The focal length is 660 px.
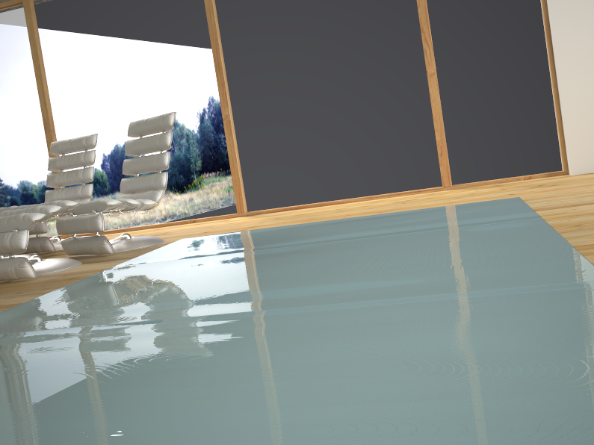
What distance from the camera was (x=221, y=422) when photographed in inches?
51.9

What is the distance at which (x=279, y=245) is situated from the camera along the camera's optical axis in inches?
150

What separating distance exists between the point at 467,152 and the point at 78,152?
3.72 meters

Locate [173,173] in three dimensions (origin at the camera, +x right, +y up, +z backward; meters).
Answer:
(-1.18, 0.47, -6.30)

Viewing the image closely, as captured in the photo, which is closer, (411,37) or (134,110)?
(411,37)

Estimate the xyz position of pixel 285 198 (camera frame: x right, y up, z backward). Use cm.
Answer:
(-11, 22, -610)

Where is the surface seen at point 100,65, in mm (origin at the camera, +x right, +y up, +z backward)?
(-1912, 1530, -6323)

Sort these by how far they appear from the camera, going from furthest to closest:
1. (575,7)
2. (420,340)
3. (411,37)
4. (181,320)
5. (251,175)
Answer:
(251,175), (411,37), (575,7), (181,320), (420,340)

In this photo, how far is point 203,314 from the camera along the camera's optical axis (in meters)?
2.30

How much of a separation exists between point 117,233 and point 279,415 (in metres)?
5.43

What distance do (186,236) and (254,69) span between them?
5.89 feet

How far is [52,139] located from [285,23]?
261 cm

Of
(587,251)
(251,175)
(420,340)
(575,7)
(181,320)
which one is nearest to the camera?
(420,340)

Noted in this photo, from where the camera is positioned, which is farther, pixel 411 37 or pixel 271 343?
pixel 411 37

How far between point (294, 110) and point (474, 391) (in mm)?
4876

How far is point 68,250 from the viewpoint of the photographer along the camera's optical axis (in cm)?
477

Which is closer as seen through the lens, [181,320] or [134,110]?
[181,320]

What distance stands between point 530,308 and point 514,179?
4045 millimetres

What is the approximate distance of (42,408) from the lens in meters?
1.55

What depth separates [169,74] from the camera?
6.18 metres

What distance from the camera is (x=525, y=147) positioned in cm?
558

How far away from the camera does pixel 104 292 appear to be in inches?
121

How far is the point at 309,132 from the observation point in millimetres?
5964
